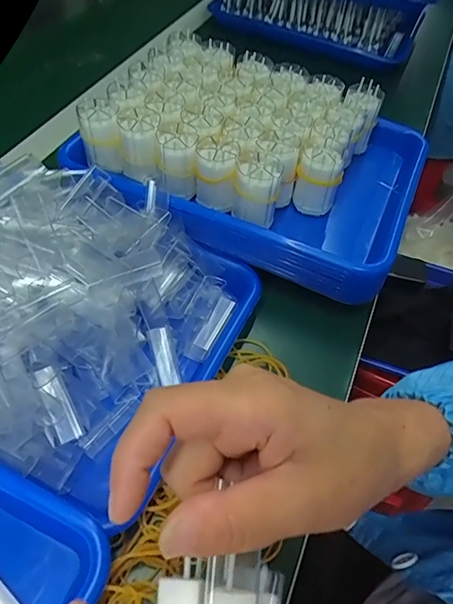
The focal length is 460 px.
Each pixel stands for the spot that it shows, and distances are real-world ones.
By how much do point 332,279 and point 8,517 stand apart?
0.294m

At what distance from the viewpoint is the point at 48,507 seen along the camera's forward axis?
279 millimetres

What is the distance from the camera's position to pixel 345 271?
0.379 metres

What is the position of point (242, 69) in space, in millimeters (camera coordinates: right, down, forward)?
(17, -250, 494)

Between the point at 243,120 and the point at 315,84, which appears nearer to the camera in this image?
the point at 243,120

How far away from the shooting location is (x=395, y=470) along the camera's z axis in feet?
0.642

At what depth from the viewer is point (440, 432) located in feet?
0.738

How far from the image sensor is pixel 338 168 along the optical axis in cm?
40.5

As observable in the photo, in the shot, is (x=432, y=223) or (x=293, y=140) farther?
(x=432, y=223)

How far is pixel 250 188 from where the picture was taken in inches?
15.27

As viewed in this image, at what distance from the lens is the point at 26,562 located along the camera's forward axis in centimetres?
28.3

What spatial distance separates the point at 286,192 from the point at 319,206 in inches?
1.38

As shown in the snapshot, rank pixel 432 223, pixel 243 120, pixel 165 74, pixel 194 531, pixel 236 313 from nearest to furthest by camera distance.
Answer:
1. pixel 194 531
2. pixel 236 313
3. pixel 243 120
4. pixel 165 74
5. pixel 432 223

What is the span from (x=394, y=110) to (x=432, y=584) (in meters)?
0.730

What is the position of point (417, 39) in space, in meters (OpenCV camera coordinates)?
(0.347, -0.477, 0.832)

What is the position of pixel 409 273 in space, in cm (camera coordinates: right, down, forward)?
(30.6, -4.8, 76.6)

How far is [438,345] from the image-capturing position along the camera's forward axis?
2.411ft

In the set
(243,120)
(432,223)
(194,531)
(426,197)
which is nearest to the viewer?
(194,531)

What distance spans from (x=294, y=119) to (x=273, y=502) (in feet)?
1.211

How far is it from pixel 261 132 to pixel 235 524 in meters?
0.355

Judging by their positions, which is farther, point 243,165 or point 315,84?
point 315,84

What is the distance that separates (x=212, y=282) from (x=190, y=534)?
0.862 feet

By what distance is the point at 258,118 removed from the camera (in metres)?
0.440
